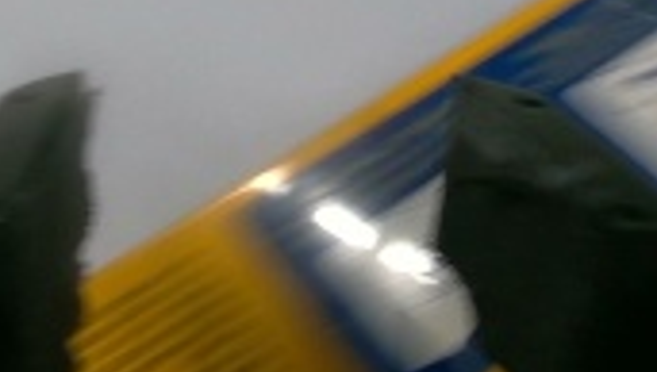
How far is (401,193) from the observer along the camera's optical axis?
0.200 metres

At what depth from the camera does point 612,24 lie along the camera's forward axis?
8.87 inches

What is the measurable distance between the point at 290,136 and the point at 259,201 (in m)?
0.020

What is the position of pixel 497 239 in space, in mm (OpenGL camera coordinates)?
(17, -5, -93)

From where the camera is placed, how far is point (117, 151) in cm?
20.3

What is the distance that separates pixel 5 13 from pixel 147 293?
9.7cm

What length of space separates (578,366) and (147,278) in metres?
0.122

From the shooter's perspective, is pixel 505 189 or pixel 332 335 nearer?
pixel 505 189

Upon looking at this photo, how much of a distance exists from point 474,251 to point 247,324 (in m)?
0.094

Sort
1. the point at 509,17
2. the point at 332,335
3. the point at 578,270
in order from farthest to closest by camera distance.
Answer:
the point at 509,17
the point at 332,335
the point at 578,270

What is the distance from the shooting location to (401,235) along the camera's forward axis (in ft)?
0.639

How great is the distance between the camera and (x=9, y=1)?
8.88 inches

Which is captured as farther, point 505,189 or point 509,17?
point 509,17

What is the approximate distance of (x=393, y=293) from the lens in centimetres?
18.8

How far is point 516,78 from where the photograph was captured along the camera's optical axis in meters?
0.216

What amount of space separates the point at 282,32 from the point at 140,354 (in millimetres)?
93

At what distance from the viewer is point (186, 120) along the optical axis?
0.682ft

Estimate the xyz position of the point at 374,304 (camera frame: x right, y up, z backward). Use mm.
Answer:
(9, -25, -187)

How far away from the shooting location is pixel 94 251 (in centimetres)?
19.0

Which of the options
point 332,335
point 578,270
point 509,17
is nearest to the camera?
point 578,270

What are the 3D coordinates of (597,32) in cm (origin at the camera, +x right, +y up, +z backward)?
(6.7, 4.0, -22.4)

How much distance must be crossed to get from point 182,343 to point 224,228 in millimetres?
28
